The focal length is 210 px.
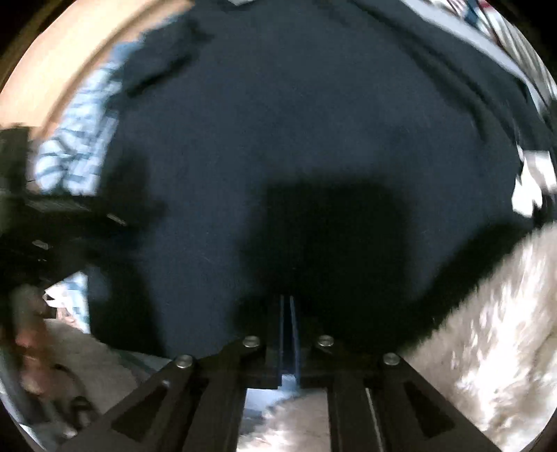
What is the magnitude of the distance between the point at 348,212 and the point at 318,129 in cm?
7.7

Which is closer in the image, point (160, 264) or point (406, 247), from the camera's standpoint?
point (406, 247)

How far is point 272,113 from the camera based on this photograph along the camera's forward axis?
17.2 centimetres

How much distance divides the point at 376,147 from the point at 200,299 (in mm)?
193

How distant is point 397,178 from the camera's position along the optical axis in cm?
14.4

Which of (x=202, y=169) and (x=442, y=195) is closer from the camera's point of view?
(x=442, y=195)

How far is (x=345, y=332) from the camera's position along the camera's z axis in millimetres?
143

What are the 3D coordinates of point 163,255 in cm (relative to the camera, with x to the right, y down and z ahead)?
(-11.1, 1.3, 18.3)

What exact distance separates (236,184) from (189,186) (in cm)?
4.9

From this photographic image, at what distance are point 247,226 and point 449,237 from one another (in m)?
0.165

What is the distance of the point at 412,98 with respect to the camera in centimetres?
14.1

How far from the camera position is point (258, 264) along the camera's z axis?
0.162 m

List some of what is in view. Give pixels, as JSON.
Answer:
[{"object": "fluffy white blanket", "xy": [487, 330]}, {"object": "white label", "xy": [533, 188]}, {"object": "curved wooden board", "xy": [70, 52]}]

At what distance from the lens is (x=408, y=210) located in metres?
0.140

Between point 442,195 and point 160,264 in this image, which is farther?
point 160,264

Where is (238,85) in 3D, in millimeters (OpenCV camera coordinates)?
(-44, -169, 183)

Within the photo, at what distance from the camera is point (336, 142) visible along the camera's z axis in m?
0.157

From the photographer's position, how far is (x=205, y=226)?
17.5 cm
